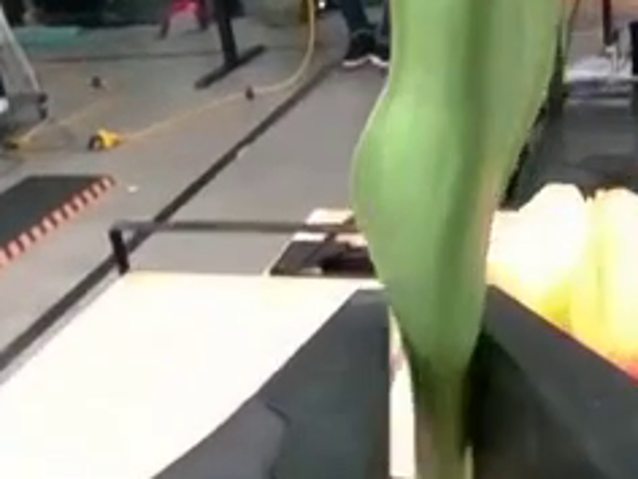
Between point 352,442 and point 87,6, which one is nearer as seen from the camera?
point 352,442

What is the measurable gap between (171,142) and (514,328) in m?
3.784

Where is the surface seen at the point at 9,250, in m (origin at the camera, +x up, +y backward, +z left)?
(-0.032, -3.033, 1.053)

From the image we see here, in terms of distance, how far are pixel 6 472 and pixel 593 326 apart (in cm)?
30.4

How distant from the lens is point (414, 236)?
0.279 ft

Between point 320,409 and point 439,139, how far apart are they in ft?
0.088

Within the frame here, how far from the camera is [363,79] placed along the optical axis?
419.4 centimetres

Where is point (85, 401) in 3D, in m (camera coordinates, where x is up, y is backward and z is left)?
(-0.078, -0.436, 0.113)

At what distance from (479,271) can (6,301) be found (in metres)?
2.803

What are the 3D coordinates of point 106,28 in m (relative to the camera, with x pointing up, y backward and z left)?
(1.286, -5.291, 1.287)

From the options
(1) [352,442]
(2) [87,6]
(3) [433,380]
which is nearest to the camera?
(1) [352,442]

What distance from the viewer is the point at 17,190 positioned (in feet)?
11.609

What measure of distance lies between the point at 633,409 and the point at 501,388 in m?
0.017

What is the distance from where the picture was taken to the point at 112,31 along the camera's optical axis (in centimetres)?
532.6

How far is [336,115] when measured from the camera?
379.6 cm

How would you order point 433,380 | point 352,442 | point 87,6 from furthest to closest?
1. point 87,6
2. point 433,380
3. point 352,442

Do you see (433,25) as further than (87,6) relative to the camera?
No

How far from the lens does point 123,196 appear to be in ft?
10.906

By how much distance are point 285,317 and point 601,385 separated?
0.406 metres

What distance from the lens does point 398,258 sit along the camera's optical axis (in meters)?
0.087

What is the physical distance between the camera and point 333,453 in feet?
0.217

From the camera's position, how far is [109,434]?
16.04 inches
